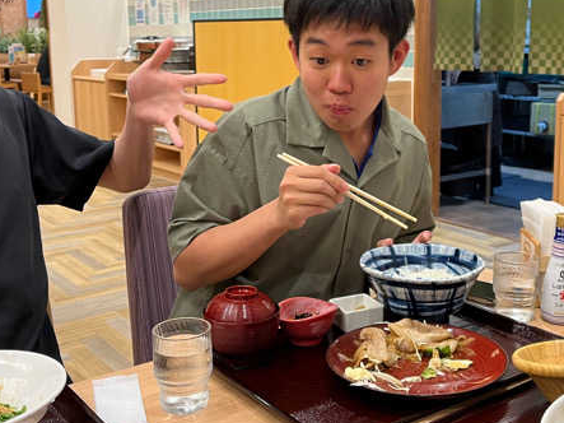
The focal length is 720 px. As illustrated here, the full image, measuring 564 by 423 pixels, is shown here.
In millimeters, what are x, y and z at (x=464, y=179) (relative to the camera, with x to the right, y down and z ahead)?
(1524, -271, 5942)

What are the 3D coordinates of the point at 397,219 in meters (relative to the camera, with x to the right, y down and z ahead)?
(0.26, 0.02, 1.63)

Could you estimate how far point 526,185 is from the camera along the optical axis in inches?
240

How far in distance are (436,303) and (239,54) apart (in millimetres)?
5037

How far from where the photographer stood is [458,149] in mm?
5840

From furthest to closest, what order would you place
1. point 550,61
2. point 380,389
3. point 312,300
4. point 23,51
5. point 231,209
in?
point 23,51 → point 550,61 → point 231,209 → point 312,300 → point 380,389

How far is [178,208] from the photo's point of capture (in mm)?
1588

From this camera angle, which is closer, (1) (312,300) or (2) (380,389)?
(2) (380,389)

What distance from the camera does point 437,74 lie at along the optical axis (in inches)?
201

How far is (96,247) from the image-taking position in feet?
16.3

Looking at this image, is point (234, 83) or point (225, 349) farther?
point (234, 83)

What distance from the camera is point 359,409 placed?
3.52 ft

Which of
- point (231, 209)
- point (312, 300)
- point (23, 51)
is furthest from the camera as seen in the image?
point (23, 51)

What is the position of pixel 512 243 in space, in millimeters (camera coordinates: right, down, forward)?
(1467, 207, 4528)

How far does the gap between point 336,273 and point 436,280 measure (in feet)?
1.30

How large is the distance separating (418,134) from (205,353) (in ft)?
3.20

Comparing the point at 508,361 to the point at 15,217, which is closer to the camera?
the point at 508,361

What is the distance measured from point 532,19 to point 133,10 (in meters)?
5.58

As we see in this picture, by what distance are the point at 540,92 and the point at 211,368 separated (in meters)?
5.01

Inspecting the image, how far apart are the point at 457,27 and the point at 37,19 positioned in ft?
62.4

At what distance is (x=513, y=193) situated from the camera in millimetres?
5919

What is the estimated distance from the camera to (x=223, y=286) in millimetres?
1603

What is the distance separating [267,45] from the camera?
581 cm
